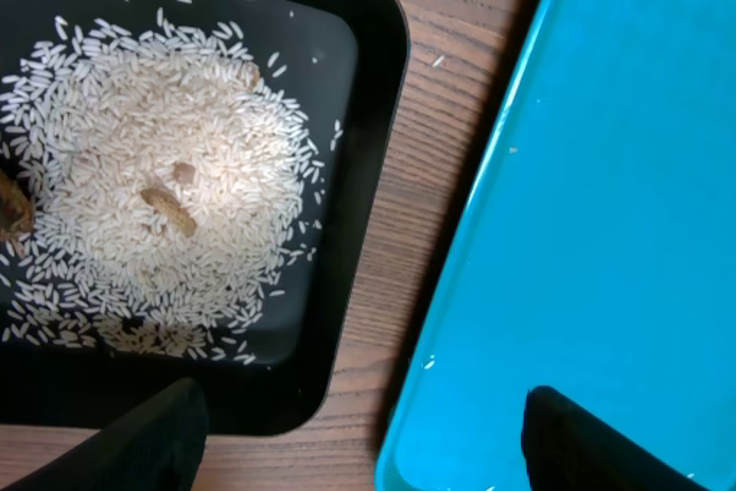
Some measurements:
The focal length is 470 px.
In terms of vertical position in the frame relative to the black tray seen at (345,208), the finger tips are further down.
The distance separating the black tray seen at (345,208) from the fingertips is 0.120 m.
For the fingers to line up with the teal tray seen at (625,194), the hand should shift 0.139 m right.
